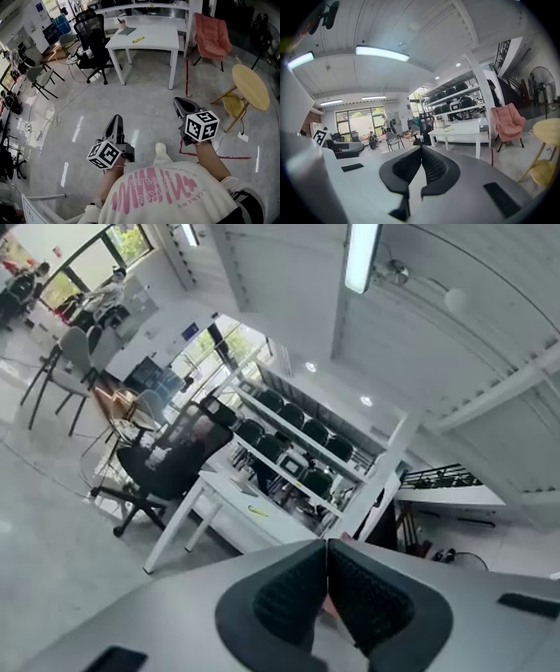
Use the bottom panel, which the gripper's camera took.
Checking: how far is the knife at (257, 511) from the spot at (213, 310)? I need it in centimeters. 634.6 centimeters
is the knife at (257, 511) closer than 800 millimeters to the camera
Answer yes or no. no
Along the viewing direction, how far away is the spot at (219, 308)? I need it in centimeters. 387.8 centimeters
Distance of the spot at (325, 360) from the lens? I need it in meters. 3.007 meters
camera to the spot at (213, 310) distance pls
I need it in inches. 205.7 inches
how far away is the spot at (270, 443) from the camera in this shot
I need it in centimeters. 231.3 centimeters
